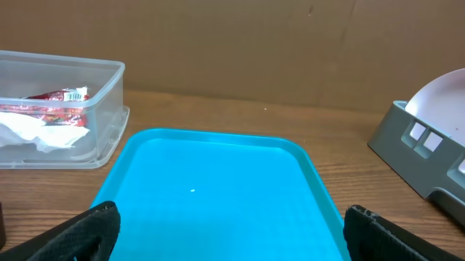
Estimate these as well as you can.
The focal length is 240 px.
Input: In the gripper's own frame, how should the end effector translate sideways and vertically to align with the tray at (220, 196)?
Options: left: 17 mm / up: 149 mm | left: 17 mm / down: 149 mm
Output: left: 17 mm / down: 149 mm
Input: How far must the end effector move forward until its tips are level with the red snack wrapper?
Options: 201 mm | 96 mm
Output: 201 mm
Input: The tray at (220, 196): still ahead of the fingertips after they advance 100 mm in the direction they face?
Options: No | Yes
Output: Yes
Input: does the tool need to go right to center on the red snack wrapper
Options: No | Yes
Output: No
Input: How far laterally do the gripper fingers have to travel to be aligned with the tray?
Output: left: 17 mm
